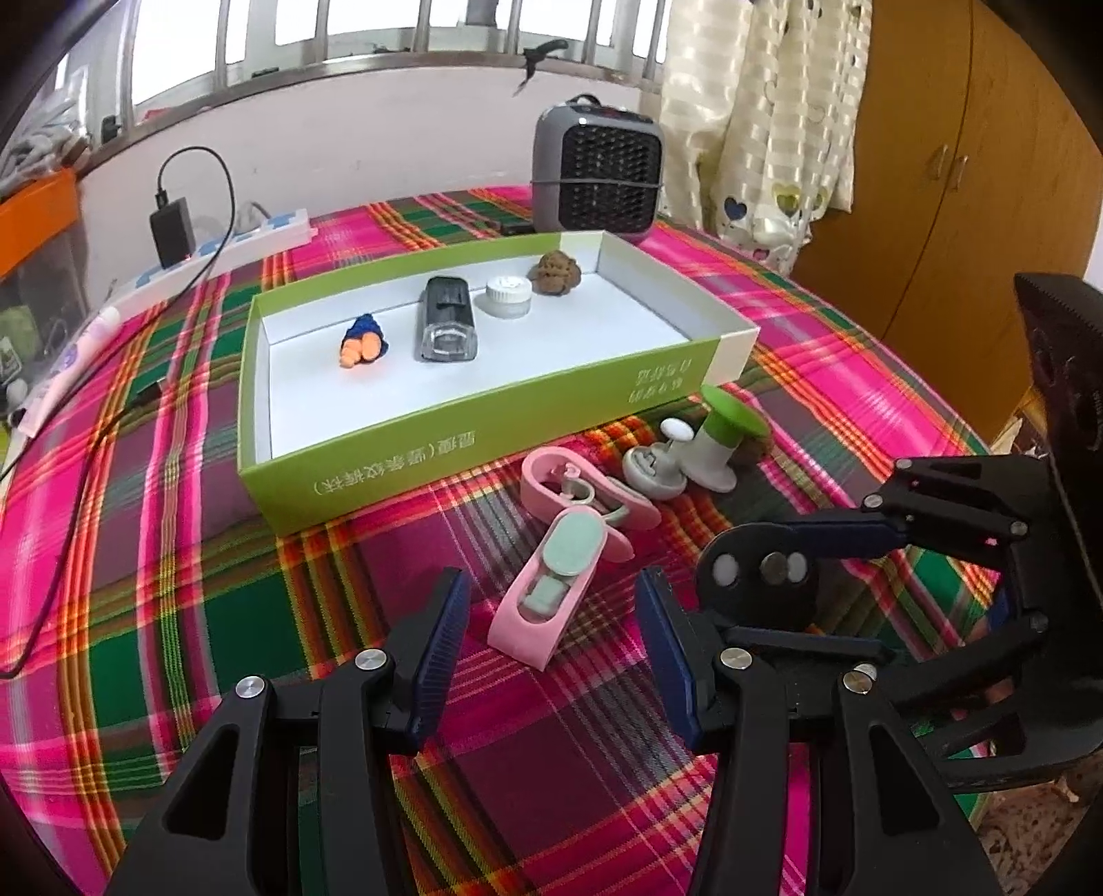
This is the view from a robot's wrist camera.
Prompt: Fingers open to 1 centimetre. Is the white jar narrow enough for them?
Response: No

Prompt: Which side of the orange-blue toy located at (362, 345) is the walnut on in the image, left or right?
Response: right

Prompt: To reach the grey heater, does the orange-blue toy located at (362, 345) need to go left or right, judging by the image?
Response: right

